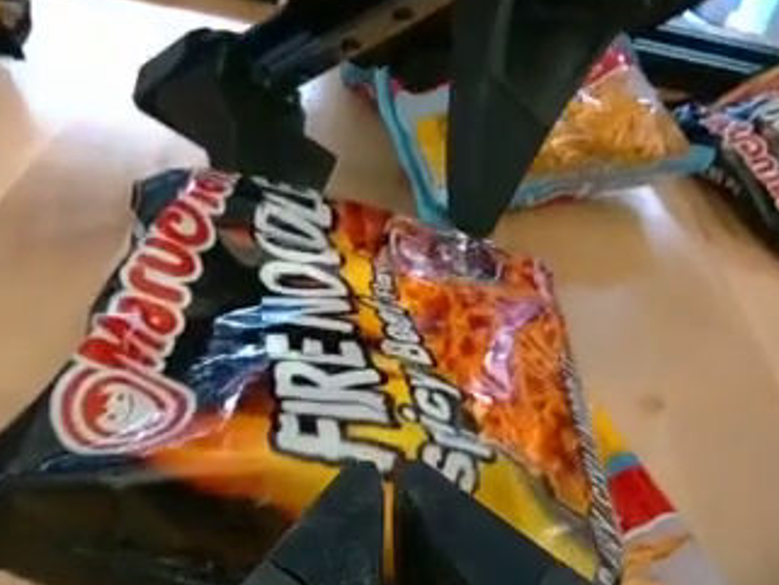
The end effector reaches the dark noodle packet near [326, 396] with its fingertips after moving 1cm left, 0cm up and 3cm forward.
